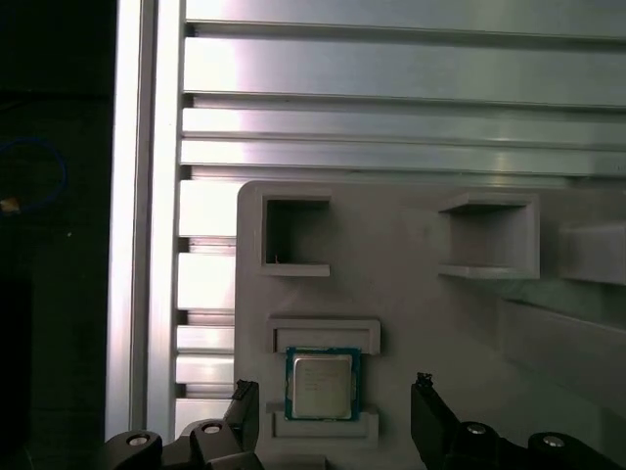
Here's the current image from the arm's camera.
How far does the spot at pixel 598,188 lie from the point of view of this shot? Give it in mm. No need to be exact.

About 220 mm.

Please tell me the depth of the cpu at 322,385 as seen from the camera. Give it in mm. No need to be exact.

About 192 mm.

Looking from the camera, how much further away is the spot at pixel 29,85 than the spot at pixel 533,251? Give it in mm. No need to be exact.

About 879 mm.

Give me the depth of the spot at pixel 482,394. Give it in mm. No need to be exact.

About 209 mm.

